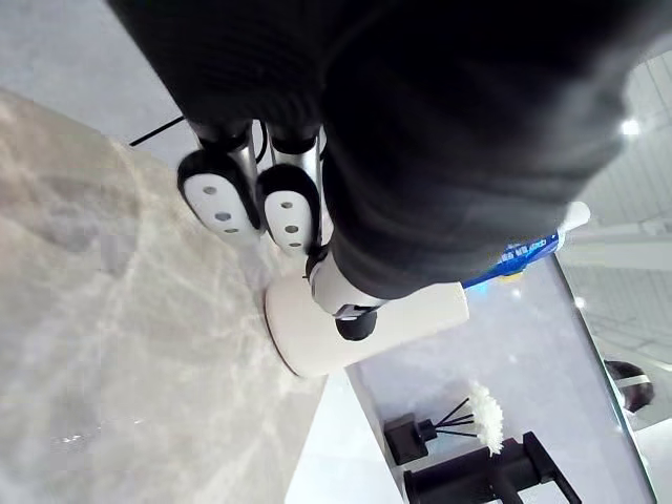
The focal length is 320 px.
The estimated depth of pixel x=62, y=333 from the camera is 2.5 in.
The straight-line distance between pixel x=62, y=333 and pixel x=306, y=197 is 2.6 in.
Between pixel x=335, y=156 and pixel x=306, y=197, the more distant from the lens is pixel x=306, y=197.
Along the camera's viewing axis, pixel x=376, y=293 is 3.1 in out.
From the lens, pixel x=300, y=193 is about 3.8 in away.
